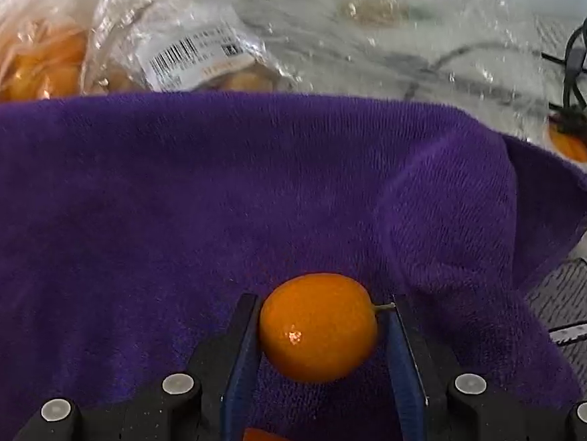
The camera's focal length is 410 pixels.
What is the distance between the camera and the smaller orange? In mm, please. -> 101
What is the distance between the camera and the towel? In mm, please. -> 165
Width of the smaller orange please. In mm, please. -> 32
